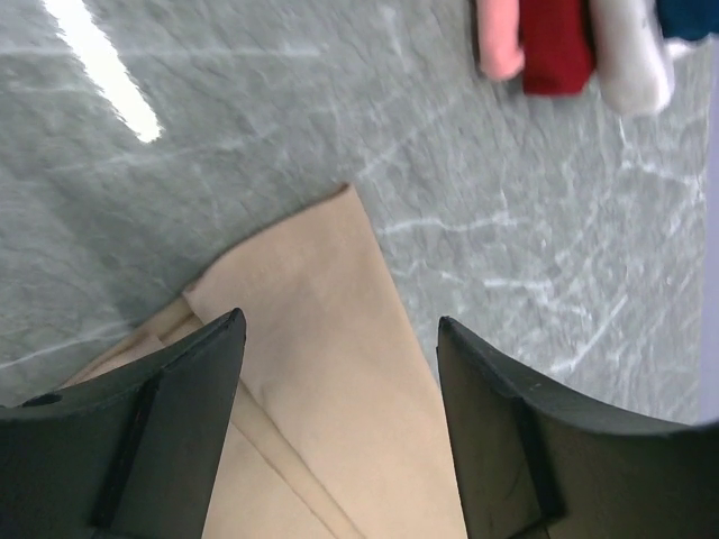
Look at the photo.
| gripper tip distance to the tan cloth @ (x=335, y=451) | 0.147 meters |
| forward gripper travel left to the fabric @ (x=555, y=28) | 0.157 meters |
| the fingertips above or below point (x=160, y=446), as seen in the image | above |
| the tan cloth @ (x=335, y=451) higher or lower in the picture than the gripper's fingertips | lower |
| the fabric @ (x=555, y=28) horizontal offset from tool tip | 0.104 meters right |
